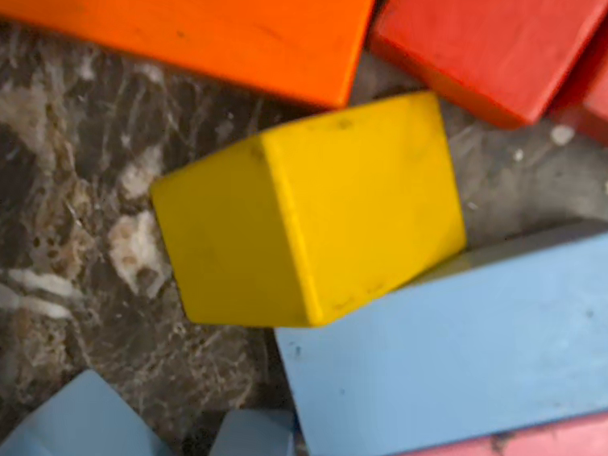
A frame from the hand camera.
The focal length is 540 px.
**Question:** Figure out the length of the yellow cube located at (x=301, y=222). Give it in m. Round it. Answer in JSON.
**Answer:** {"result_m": 0.06}

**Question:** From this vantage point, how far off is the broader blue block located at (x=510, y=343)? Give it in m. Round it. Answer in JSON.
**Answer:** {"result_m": 0.09}

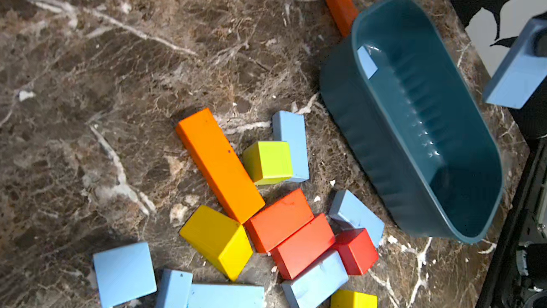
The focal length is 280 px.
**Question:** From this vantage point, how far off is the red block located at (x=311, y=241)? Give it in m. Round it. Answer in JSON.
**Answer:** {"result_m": 0.25}

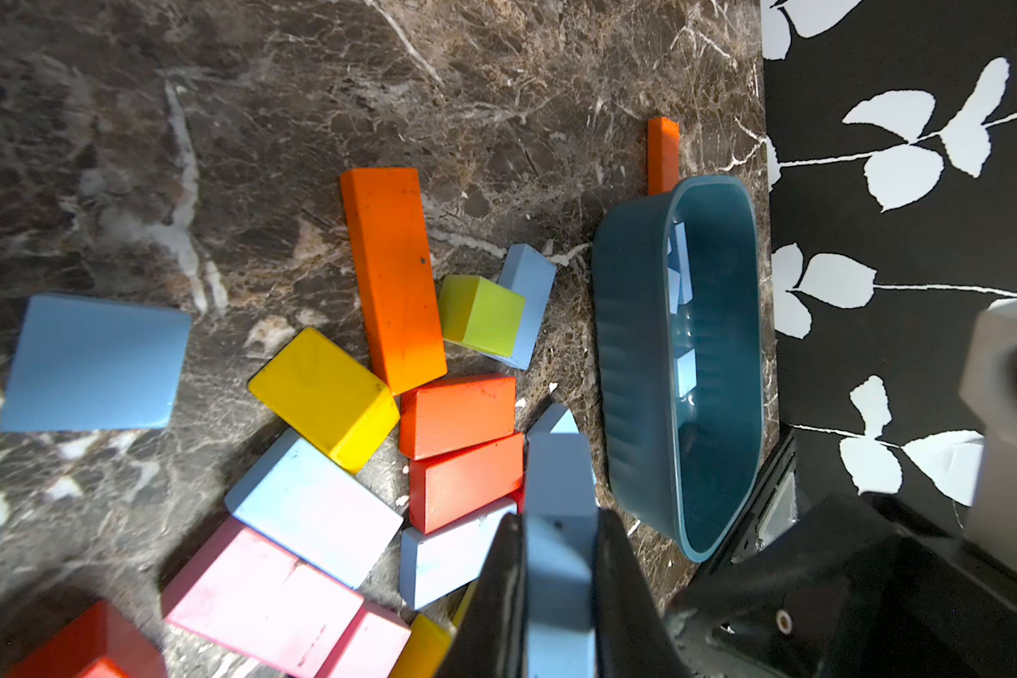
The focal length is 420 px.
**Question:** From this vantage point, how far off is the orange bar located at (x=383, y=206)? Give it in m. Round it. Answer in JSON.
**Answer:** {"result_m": 0.17}

